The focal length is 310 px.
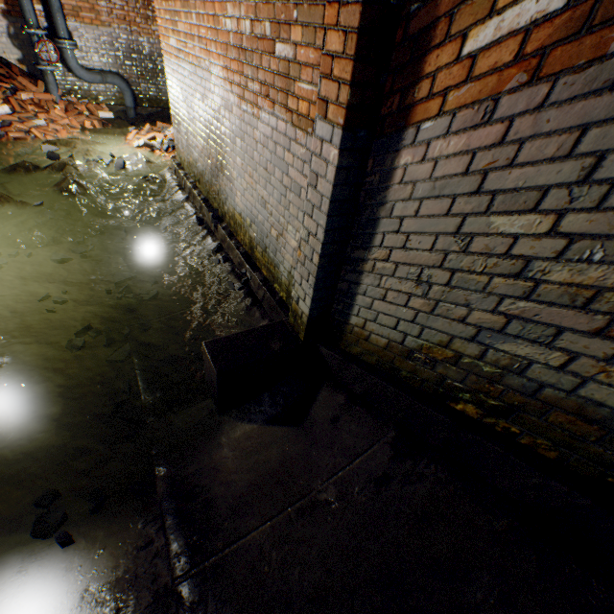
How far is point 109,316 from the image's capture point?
3.61m

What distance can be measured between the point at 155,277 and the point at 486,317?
3.87 meters

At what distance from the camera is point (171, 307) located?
363 cm

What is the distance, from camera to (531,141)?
1.06 metres

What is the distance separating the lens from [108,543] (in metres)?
1.76

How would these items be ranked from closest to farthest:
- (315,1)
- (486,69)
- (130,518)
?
(486,69) → (315,1) → (130,518)

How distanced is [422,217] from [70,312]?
155 inches

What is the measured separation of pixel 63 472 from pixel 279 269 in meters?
2.38

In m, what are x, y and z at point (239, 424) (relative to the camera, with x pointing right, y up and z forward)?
(-0.53, -0.92, 2.40)

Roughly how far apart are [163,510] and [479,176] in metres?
2.38

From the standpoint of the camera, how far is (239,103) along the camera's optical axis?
296 cm

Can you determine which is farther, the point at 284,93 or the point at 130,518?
the point at 284,93

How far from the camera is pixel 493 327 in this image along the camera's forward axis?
1.34m

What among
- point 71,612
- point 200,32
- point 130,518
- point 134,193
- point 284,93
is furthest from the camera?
point 134,193

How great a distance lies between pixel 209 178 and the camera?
4.42 meters

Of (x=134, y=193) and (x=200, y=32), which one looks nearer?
(x=200, y=32)

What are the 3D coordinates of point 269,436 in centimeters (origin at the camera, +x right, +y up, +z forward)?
(-27, -93, 219)

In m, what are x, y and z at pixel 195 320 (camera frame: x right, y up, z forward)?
(-1.27, -0.16, 3.48)

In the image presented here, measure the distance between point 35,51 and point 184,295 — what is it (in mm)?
7312

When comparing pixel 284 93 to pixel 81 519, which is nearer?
pixel 81 519

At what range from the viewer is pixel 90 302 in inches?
147

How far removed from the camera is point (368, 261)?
193 cm

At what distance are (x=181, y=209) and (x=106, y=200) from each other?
4.25 feet
